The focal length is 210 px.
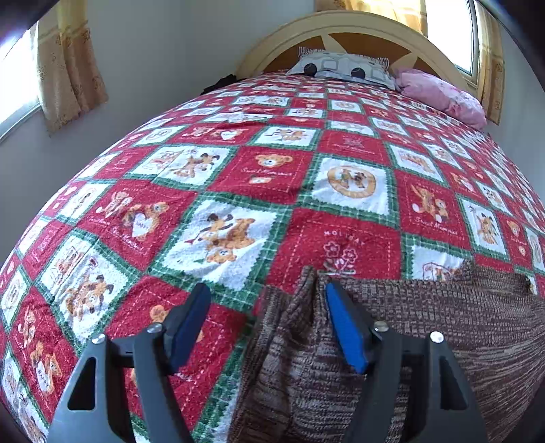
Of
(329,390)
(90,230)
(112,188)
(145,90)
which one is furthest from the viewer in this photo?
(145,90)

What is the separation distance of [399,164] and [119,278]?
32.1 cm

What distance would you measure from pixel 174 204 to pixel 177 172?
0.213 ft

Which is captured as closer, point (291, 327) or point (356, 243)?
point (291, 327)

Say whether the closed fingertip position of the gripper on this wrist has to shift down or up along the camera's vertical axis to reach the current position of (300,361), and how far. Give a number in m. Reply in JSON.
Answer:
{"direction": "down", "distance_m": 0.028}

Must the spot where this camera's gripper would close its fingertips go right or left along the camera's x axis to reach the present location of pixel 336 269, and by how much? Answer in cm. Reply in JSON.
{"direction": "right", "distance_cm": 4.7}

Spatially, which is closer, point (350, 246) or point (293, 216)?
point (350, 246)

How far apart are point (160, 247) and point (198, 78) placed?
74.02 inches

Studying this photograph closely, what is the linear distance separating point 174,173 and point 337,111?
0.378 meters

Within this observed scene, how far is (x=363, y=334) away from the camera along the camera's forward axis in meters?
0.066

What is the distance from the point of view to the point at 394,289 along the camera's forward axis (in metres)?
0.107

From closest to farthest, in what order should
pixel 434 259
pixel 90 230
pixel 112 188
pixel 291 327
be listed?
pixel 291 327 < pixel 434 259 < pixel 90 230 < pixel 112 188

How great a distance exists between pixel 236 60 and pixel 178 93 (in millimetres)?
533

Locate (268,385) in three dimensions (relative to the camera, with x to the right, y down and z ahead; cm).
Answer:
(0.1, 7.2, 7.9)

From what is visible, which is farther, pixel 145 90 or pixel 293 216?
pixel 145 90

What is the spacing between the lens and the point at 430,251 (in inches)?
5.18

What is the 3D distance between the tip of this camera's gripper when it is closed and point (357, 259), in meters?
0.066

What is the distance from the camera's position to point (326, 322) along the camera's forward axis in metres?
0.099

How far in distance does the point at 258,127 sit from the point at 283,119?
0.057m

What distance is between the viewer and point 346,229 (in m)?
0.152

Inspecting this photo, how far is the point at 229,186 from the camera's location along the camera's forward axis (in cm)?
19.8

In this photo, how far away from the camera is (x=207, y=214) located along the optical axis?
0.176m

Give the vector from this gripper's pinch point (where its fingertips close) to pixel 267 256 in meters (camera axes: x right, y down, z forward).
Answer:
(0.001, -0.018, 0.013)

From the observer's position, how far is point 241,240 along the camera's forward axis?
0.155 meters

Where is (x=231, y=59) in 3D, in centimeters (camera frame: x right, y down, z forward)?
(-27.0, -134.0, 118.5)

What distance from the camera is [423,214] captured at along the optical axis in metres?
0.158

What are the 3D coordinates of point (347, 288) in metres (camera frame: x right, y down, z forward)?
(0.049, 0.034, 0.116)
